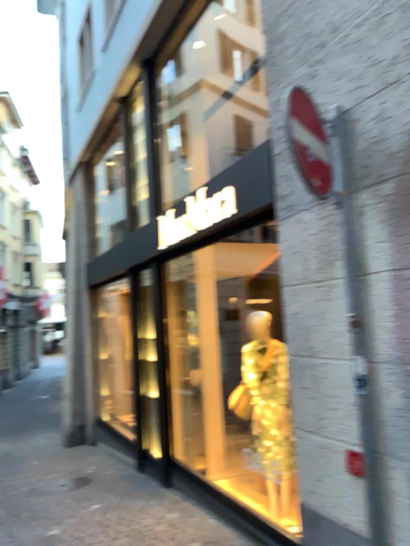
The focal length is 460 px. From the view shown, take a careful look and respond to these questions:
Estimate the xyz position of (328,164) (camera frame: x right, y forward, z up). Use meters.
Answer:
(0.67, 2.47, 0.55)

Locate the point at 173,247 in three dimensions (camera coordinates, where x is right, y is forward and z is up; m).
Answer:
(-0.31, 4.53, 0.19)

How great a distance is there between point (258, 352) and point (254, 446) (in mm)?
857

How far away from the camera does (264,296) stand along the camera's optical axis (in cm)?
442

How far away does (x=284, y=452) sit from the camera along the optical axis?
9.55ft

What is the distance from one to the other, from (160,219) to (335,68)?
2735 mm

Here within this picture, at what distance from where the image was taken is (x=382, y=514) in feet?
7.29

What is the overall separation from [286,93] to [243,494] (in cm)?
341

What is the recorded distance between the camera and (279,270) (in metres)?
2.95

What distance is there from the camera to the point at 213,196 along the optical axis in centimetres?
377

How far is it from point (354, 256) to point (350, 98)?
0.82 m

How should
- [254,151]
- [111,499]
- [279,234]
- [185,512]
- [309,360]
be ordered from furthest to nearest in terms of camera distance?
[111,499], [185,512], [254,151], [279,234], [309,360]

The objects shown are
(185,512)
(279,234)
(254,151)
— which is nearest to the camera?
(279,234)

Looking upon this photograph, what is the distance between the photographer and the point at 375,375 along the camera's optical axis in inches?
87.8

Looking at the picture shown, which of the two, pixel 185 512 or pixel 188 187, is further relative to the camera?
pixel 188 187

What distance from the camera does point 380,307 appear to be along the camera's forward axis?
2213 mm

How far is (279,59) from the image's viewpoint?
293 cm

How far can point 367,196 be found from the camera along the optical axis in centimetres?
228

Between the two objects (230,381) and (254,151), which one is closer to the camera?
(254,151)

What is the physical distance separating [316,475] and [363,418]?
60 cm

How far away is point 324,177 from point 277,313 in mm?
2133

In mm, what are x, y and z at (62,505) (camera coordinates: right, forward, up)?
(-1429, 4617, -2399)
